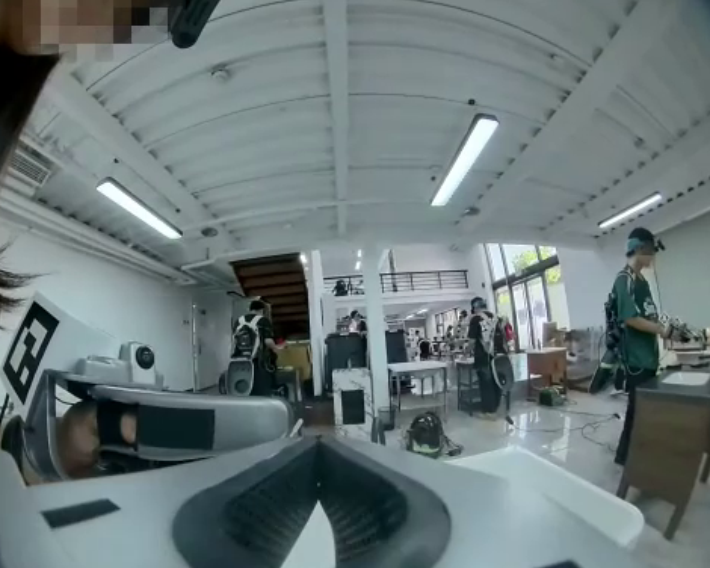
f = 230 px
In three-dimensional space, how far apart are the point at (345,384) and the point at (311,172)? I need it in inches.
92.2 inches
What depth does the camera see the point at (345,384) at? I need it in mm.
2467 millimetres
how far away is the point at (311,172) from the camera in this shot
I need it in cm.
227.8 centimetres
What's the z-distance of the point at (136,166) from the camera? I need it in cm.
136.5 centimetres
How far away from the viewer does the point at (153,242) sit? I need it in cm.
269.4 centimetres
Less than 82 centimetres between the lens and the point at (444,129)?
no
